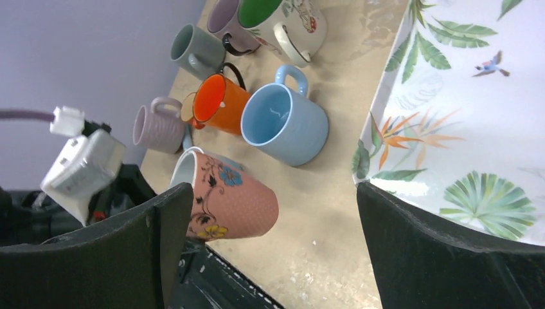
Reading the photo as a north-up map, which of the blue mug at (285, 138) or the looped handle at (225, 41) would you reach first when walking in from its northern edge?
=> the looped handle
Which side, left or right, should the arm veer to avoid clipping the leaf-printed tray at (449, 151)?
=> left
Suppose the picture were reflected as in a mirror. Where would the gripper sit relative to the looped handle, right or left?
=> left
